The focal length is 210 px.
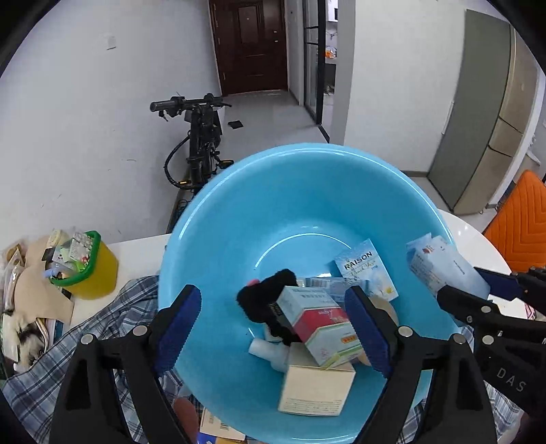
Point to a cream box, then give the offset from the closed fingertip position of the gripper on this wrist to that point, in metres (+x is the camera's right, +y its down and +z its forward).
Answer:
(314, 389), offset (0.035, 0.100, 0.007)

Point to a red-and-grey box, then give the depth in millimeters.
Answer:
(321, 324), 160 millimeters

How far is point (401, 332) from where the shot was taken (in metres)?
0.068

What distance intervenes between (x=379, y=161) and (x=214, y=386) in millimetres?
277

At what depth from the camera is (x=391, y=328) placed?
72 mm

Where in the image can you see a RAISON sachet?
(365, 270)

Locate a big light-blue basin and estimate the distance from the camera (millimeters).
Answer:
(290, 191), 244 millimeters

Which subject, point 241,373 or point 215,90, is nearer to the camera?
point 241,373

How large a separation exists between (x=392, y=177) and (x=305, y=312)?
0.172 metres

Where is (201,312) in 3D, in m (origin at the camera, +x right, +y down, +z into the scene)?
(-0.067, 0.077, 0.178)

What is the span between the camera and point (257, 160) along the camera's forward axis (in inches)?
8.21

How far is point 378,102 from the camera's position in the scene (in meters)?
1.073

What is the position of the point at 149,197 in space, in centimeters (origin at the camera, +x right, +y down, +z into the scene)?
(-71.9, -19.3, 106.0)

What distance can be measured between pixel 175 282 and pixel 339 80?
1.540m

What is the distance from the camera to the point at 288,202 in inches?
10.06

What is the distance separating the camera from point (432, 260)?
0.392 feet

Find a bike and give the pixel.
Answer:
(201,143)

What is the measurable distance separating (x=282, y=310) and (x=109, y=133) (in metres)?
1.018

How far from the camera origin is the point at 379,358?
2.55 inches

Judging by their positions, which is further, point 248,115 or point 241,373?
point 248,115

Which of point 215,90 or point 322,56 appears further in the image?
point 215,90

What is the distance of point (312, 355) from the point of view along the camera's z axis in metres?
0.165
